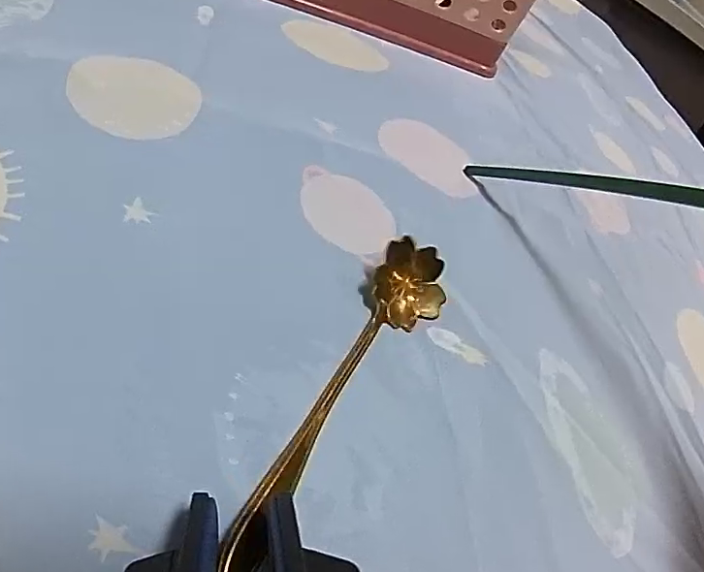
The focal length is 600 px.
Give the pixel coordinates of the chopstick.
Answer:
(675, 201)

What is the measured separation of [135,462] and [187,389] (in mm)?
23

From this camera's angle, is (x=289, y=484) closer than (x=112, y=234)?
Yes

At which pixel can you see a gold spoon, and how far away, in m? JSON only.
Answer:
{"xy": [341, 385], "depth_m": 0.155}

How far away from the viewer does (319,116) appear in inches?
9.02

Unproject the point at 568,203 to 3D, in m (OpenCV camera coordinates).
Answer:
(0.106, -0.042, 0.277)

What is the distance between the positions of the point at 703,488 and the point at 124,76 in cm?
27.3

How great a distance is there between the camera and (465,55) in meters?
0.33

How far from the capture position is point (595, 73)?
461 millimetres

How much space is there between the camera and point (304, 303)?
16.7 centimetres

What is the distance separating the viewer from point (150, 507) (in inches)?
4.51

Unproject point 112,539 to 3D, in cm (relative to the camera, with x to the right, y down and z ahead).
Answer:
(-4.8, 5.2, 10.7)

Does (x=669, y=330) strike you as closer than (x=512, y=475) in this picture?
No

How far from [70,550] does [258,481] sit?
45 millimetres

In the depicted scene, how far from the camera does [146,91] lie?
0.20 m

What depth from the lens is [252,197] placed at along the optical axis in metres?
0.18

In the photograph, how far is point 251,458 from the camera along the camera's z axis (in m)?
0.13

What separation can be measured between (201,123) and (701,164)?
0.46 metres

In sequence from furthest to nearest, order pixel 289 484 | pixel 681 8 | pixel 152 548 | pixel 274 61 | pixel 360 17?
pixel 681 8, pixel 360 17, pixel 274 61, pixel 289 484, pixel 152 548
